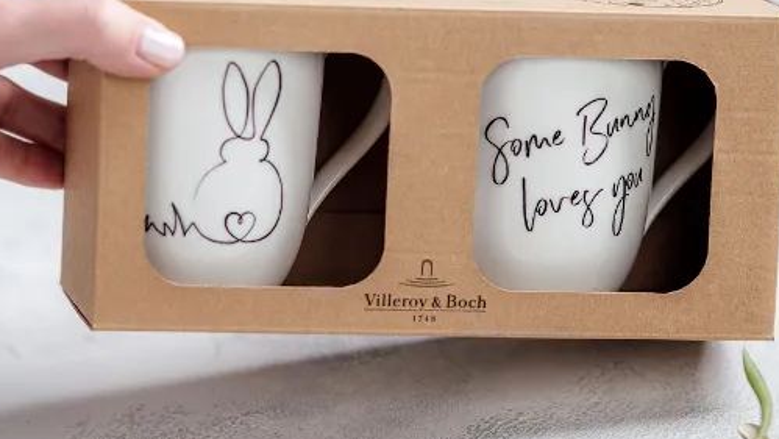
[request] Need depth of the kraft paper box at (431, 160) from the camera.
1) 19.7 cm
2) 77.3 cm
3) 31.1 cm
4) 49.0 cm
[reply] 2
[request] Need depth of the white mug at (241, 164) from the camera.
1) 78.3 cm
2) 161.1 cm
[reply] 1
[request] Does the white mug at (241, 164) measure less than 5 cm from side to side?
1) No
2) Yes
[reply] 1
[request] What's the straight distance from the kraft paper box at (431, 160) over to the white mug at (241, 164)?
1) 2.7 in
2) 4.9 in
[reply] 1
